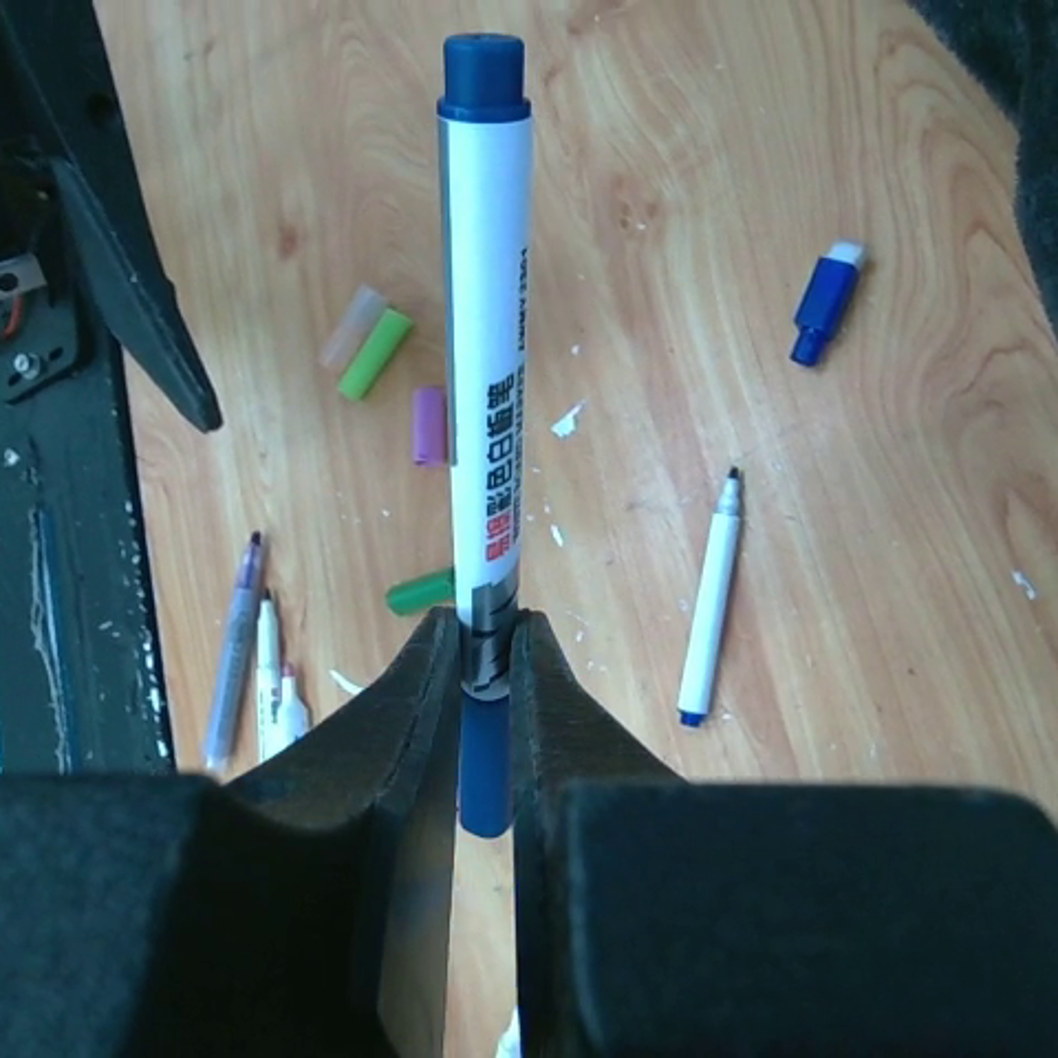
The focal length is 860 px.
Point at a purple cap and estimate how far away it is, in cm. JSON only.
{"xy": [428, 402], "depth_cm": 34.3}
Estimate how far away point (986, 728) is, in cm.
25.1
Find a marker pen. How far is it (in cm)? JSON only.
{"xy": [486, 115], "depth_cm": 9.2}
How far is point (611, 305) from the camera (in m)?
0.32
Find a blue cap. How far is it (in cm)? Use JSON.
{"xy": [481, 65], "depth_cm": 8.9}
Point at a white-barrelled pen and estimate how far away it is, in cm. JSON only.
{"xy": [702, 655], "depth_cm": 28.3}
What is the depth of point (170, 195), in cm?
43.9
